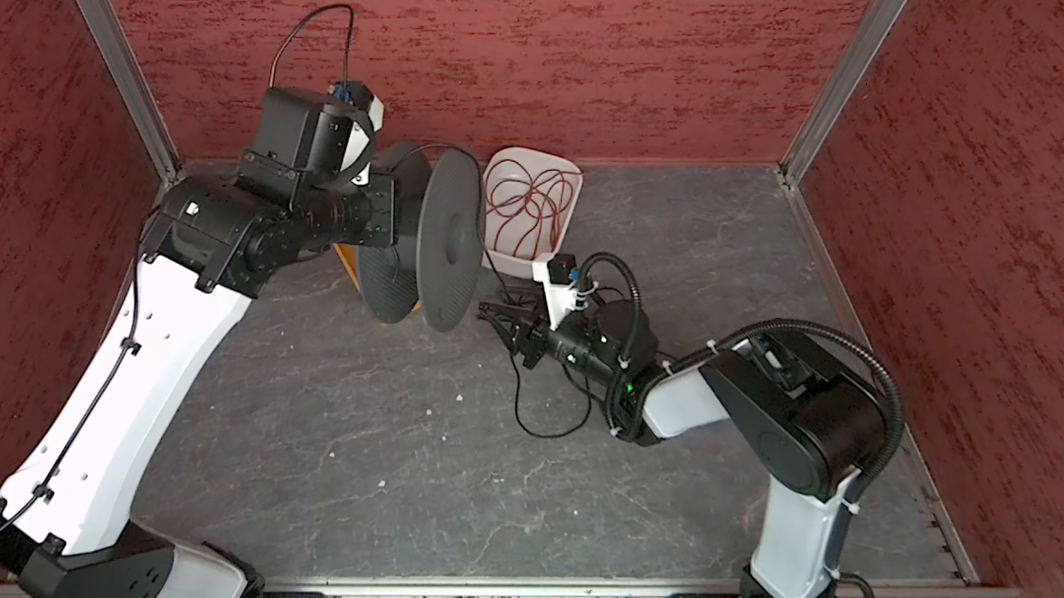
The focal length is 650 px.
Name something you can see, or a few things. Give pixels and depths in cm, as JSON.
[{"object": "red thin cable", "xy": [541, 193], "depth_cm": 117.8}]
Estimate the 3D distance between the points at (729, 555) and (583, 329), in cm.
33.5
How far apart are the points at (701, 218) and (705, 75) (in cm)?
24.7
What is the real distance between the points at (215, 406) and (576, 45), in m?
0.782
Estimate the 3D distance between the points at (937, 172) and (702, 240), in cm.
34.2
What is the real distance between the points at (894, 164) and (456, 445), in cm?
78.7
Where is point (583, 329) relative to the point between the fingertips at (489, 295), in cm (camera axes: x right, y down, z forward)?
11.4, 3.5, -6.9
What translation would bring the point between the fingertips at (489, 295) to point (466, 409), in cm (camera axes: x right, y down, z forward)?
-3.1, 16.8, 4.6
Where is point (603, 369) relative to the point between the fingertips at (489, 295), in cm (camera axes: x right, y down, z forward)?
13.2, 7.9, -9.9
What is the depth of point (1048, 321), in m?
0.740
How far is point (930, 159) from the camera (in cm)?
92.3
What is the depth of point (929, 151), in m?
0.922
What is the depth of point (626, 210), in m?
1.172
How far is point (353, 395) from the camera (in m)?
0.948
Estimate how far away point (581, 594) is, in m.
0.793
